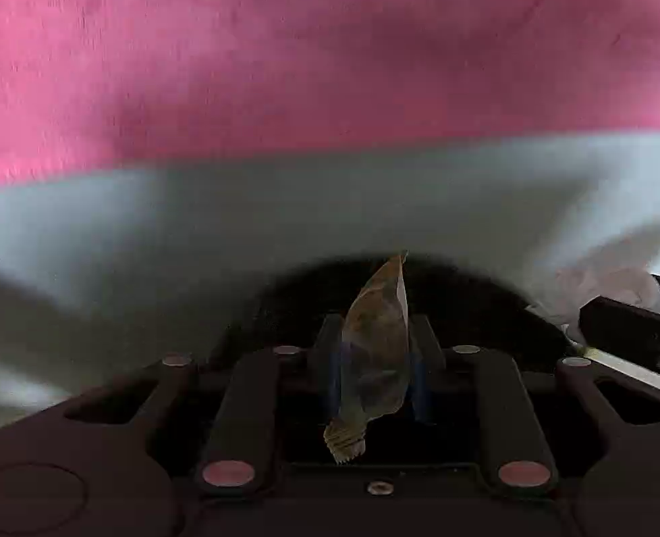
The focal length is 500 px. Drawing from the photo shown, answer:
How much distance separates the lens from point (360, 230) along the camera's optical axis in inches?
13.00

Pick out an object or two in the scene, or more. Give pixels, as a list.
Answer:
- small brown wrapper (376, 354)

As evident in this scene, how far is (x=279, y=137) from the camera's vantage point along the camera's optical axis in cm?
16.9

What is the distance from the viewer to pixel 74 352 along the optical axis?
0.443 meters

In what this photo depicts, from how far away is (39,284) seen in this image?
12.85 inches

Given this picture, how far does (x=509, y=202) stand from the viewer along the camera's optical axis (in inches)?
13.02

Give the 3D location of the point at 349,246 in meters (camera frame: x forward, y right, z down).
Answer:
(0.345, 0.013, -0.015)

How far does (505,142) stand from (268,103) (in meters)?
0.167

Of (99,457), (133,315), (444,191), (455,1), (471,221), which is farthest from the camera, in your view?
(133,315)

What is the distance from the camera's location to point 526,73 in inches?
6.38

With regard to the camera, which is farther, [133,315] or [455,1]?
[133,315]

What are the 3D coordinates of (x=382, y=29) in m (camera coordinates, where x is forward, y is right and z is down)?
(0.141, 0.015, -0.072)

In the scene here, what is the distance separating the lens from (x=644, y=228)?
1.359 ft

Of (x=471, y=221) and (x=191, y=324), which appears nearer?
(x=471, y=221)

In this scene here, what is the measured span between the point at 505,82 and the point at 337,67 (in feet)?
0.203

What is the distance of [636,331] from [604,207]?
26.1 centimetres

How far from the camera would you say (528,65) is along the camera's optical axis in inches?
6.28

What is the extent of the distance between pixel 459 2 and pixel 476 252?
272 mm
